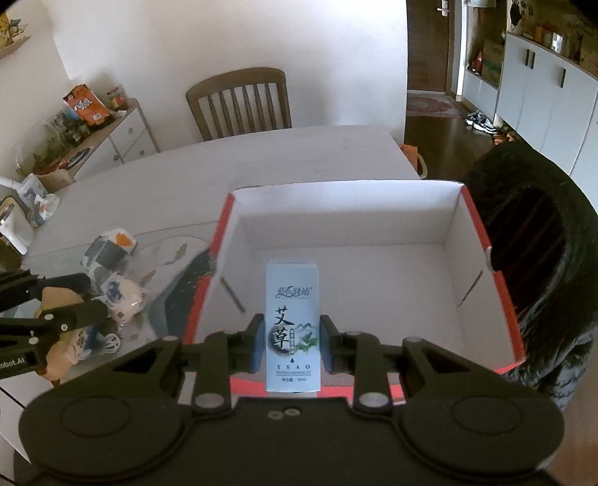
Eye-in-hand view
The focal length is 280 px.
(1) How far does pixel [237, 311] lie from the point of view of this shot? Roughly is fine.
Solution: It's about 0.32 m away.
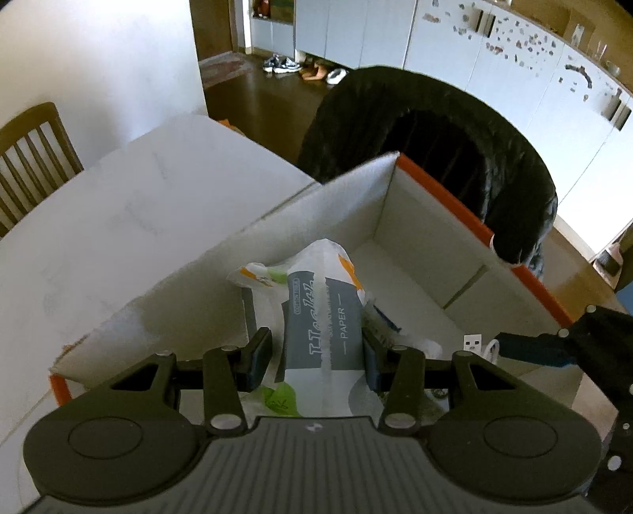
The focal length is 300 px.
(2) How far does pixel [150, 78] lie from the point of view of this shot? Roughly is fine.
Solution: It's about 0.80 m away.
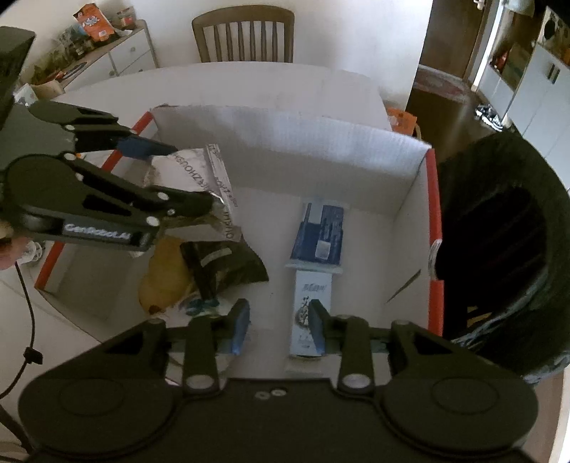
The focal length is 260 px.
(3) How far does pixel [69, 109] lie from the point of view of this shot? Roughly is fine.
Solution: It's about 0.13 m away.
